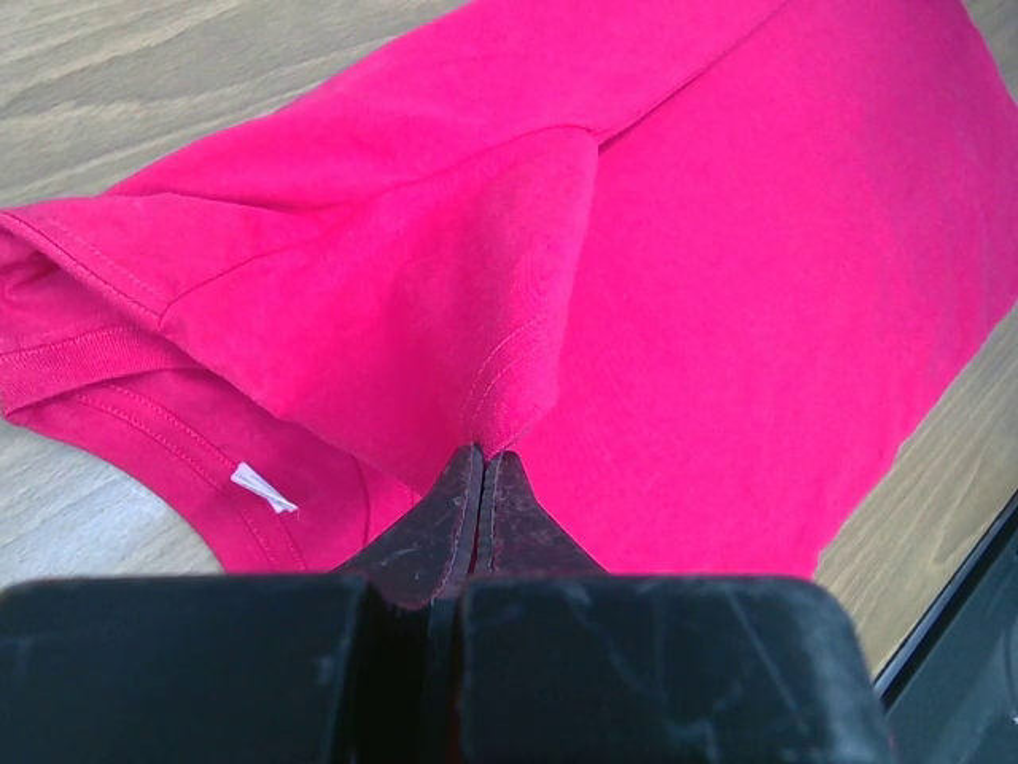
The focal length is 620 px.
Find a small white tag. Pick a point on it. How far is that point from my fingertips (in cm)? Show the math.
Where the fingertips would meet: pixel (488, 458), depth ≈ 14.9 cm
Small white tag: pixel (263, 489), depth ≈ 23.6 cm
Forward = object depth - fingertip depth = 23.6 - 14.9 = 8.7 cm
Right of the fingertips ≈ -8.9 cm
Down from the fingertips ≈ 2.1 cm
Distance = sqrt(forward^2 + right^2 + down^2) = sqrt(8.7^2 + (-8.9)^2 + 2.1^2) = 12.6 cm
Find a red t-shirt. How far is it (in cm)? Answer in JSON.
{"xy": [716, 287], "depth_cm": 35.3}
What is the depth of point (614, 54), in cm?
33.6
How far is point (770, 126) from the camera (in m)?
0.387
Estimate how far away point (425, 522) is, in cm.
9.6
